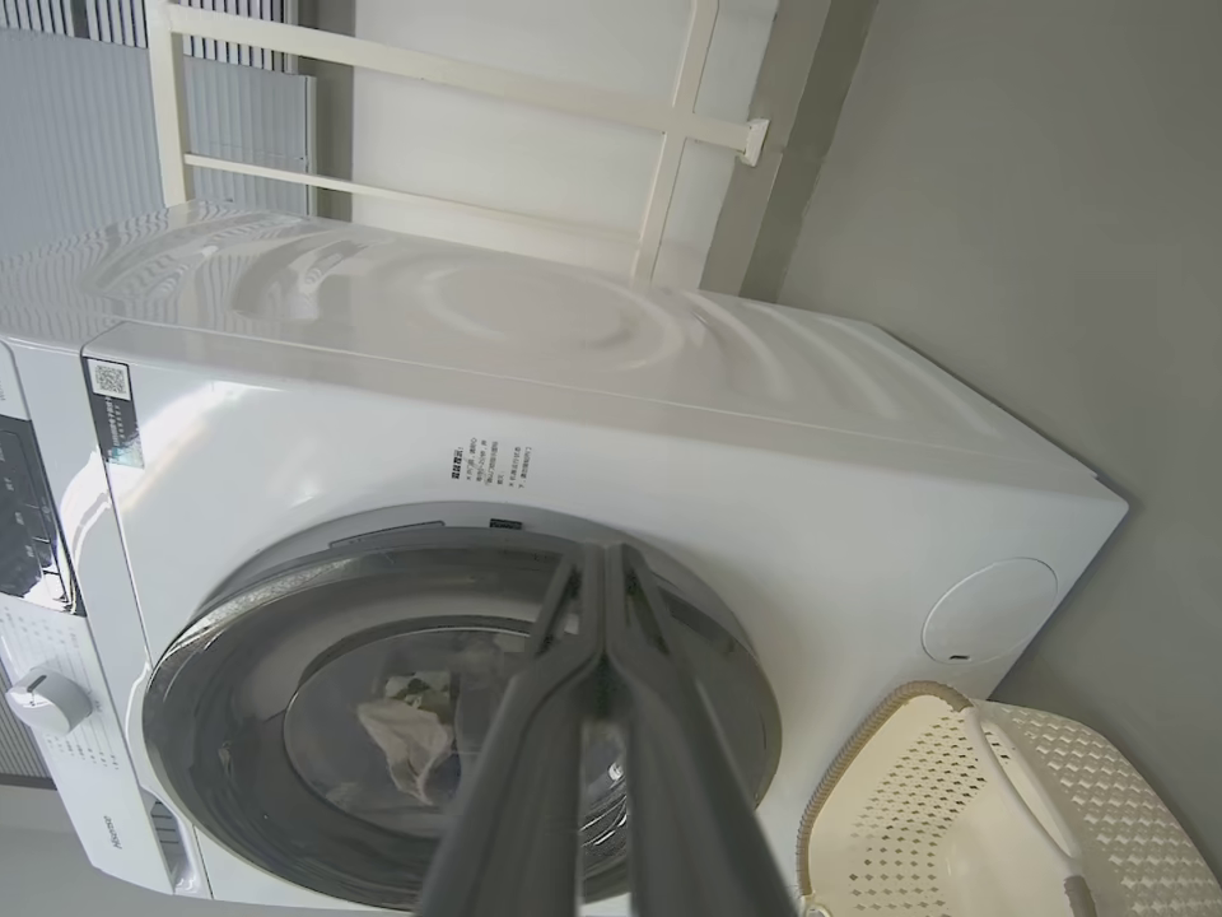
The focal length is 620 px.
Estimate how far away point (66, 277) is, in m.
0.393
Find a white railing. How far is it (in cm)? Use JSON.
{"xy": [730, 135], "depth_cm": 97.2}
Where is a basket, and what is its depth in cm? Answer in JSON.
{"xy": [984, 813], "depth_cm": 51.0}
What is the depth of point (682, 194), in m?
1.050
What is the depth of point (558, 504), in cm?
37.4
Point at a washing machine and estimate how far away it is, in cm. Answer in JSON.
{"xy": [283, 424], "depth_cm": 33.9}
